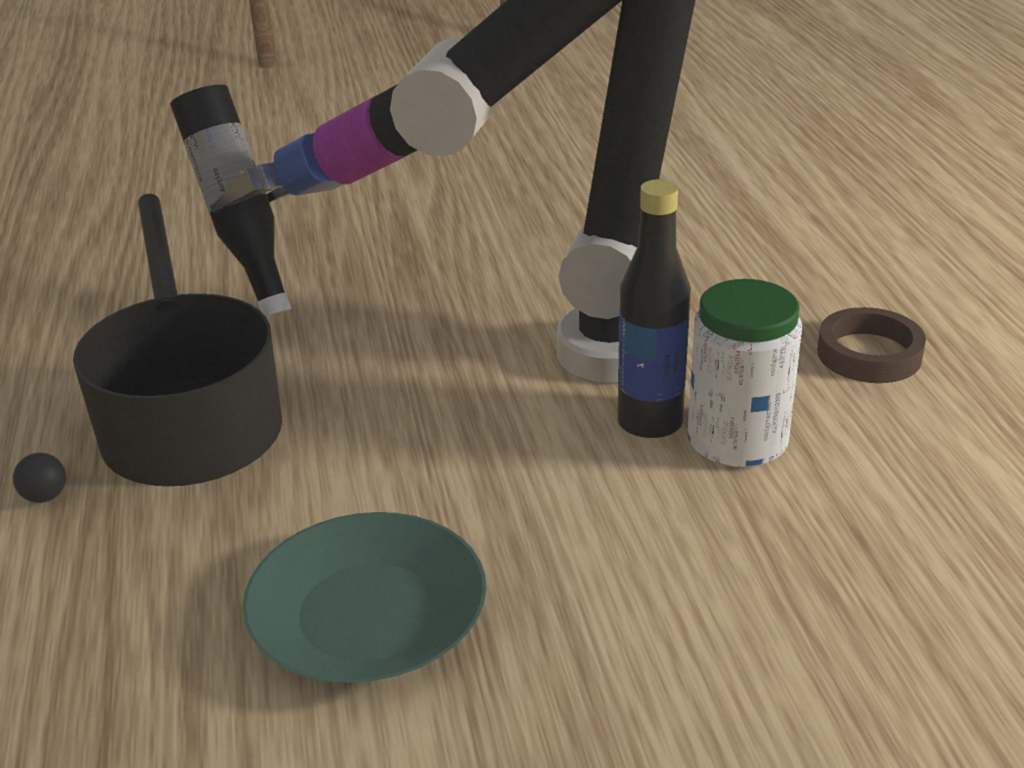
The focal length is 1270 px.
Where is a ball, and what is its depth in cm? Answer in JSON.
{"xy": [39, 477], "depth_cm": 105.8}
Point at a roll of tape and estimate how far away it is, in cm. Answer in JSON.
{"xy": [868, 363], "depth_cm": 118.4}
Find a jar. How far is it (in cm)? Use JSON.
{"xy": [743, 372], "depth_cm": 103.4}
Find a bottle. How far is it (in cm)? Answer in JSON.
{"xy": [217, 173], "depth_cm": 124.7}
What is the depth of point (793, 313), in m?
1.03
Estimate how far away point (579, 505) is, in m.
1.06
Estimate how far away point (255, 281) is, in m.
1.27
